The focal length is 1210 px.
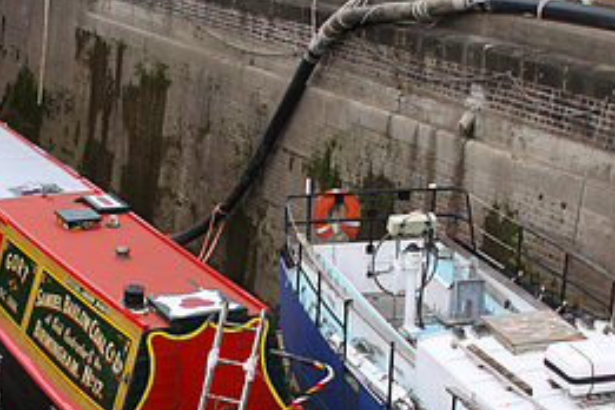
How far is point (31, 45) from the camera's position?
23.0 metres

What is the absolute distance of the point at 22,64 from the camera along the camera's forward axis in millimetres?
23223

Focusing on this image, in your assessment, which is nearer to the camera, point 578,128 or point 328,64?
point 578,128

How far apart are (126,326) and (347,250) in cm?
326

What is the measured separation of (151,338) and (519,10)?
6.10m

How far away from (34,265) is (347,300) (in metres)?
2.97

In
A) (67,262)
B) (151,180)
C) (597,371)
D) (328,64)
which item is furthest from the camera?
(151,180)

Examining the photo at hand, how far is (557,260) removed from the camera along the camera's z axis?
12.2m

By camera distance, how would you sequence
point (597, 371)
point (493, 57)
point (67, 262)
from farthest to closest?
point (493, 57), point (67, 262), point (597, 371)

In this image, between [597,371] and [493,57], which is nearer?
[597,371]

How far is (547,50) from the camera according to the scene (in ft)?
42.8

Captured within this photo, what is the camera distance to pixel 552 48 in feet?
42.8

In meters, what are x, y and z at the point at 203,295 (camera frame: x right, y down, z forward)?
(-0.86, 0.75, 10.05)

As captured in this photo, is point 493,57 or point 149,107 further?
point 149,107

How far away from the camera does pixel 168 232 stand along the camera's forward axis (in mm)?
18323

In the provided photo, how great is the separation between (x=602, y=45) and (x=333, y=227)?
3.20 metres

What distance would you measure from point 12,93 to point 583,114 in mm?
14053

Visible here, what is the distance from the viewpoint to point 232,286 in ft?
35.3

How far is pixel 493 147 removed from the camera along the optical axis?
43.3 ft

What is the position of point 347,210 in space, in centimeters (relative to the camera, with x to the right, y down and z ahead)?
(41, 7, 1288)

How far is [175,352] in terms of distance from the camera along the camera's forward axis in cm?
955

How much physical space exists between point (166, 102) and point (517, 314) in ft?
32.4

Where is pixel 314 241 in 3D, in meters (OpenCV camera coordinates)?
(0.07, 0.40, 13.17)
